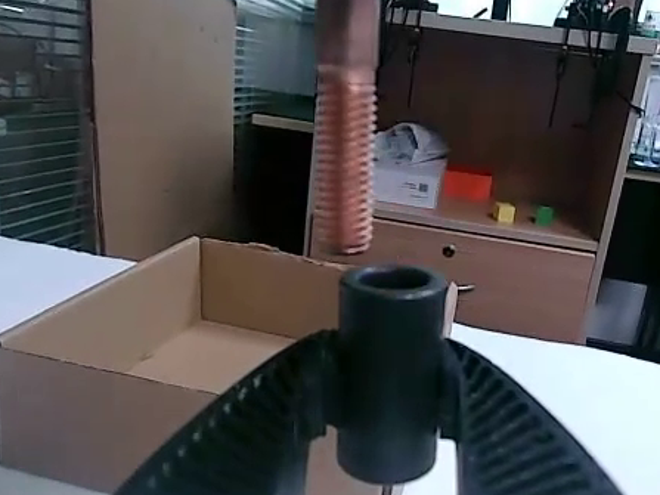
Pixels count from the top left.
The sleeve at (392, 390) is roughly 2.0 centimetres across.
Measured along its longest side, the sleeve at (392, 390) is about 4.2 centimetres.
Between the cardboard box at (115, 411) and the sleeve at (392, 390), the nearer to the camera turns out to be the sleeve.
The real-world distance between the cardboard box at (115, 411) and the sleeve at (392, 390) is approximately 15.4 centimetres.
